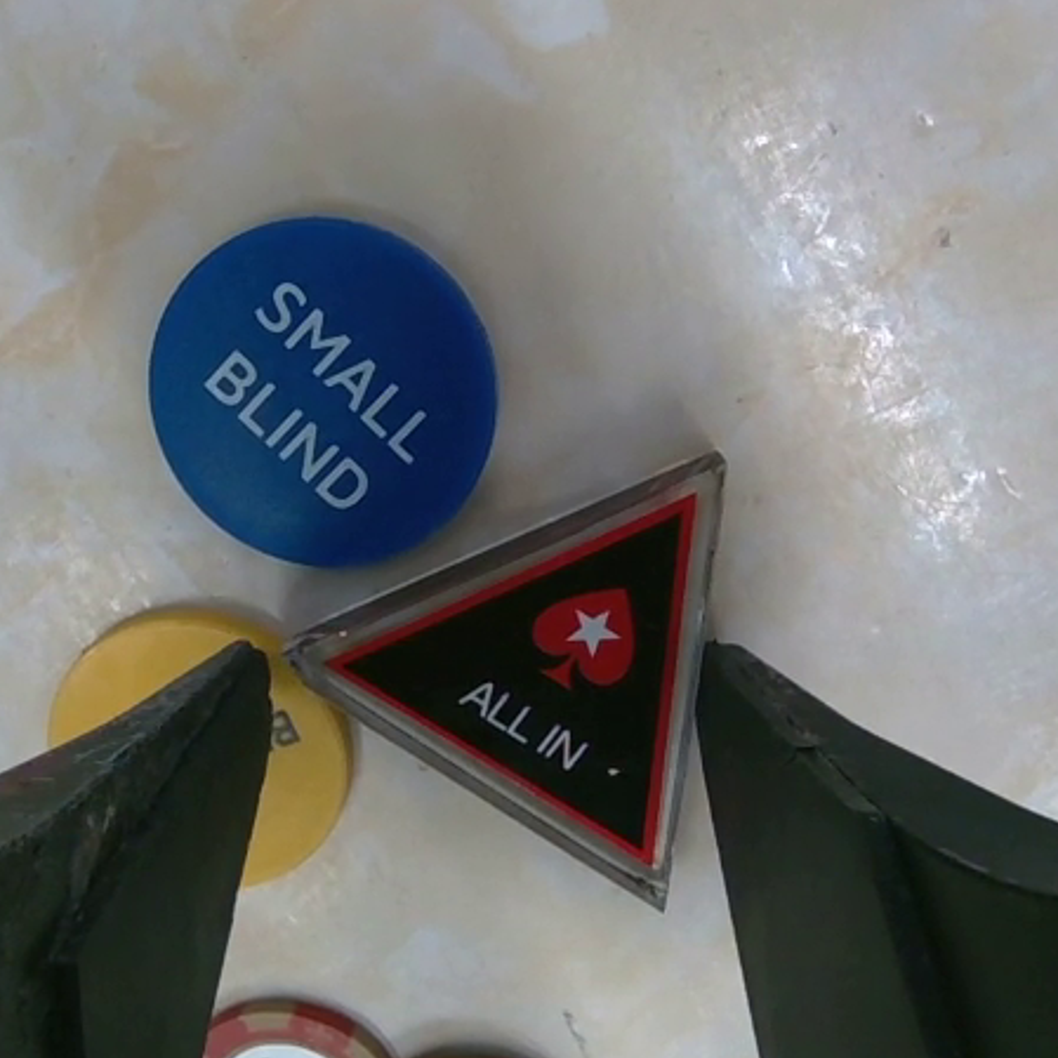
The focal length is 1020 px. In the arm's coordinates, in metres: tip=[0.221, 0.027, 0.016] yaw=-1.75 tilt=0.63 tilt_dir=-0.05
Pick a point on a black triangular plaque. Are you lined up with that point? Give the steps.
Black triangular plaque: at (517, 665)
Spot straight below the gripper: (487, 660)
Gap right in the image ≈ 0.005 m
Gap up in the image ≈ 0.002 m
Image right, in the arm's axes = (cos(yaw), sin(yaw)) = (cos(-1.75), sin(-1.75)) = (-0.178, -0.984)
Image up, in the arm's axes = (-sin(yaw), cos(yaw)) = (0.984, -0.178)
Move = gap right × image right + gap up × image up = 0.005 × (-0.178, -0.984) + 0.002 × (0.984, -0.178) = (0.001, -0.005) m
Target = tip + move = (0.221, 0.027) + (0.001, -0.005) = (0.222, 0.022) m
Length of the move = √(0.001² + (-0.005)²) = 0.005 m
Lined up (within 0.02 m)? 0.005 < 0.02, so yes
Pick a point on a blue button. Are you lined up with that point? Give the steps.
Blue button: at (323, 354)
Spot straight below the gripper: (487, 660)
Gap right in the image ≈ -0.022 m
Gap up in the image ≈ 0.045 m
Image right, in the arm's axes = (cos(yaw), sin(yaw)) = (cos(-1.75), sin(-1.75)) = (-0.178, -0.984)
Image up, in the arm's axes = (-sin(yaw), cos(yaw)) = (0.984, -0.178)
Move = gap right × image right + gap up × image up = -0.022 × (-0.178, -0.984) + 0.045 × (0.984, -0.178) = (0.048, 0.014) m
Target = tip + move = (0.221, 0.027) + (0.048, 0.014) = (0.269, 0.041) m
Length of the move = √(0.048² + 0.014²) = 0.050 m
Lined up (within 0.02 m)? 0.050 ≥ 0.02, so no
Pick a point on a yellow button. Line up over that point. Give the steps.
Yellow button: at (163, 642)
Spot straight below the gripper: (487, 660)
Gap right in the image ≈ -0.050 m
Gap up in the image ≈ 0.001 m
Image right, in the arm's axes = (cos(yaw), sin(yaw)) = (cos(-1.75), sin(-1.75)) = (-0.178, -0.984)
Image up, in the arm's axes = (-sin(yaw), cos(yaw)) = (0.984, -0.178)
Move = gap right × image right + gap up × image up = -0.050 × (-0.178, -0.984) + 0.001 × (0.984, -0.178) = (0.010, 0.049) m
Target = tip + move = (0.221, 0.027) + (0.010, 0.049) = (0.231, 0.076) m
Length of the move = √(0.010² + 0.049²) = 0.050 m
Already lined up (within 0.02 m)? 0.050 ≥ 0.02, so no
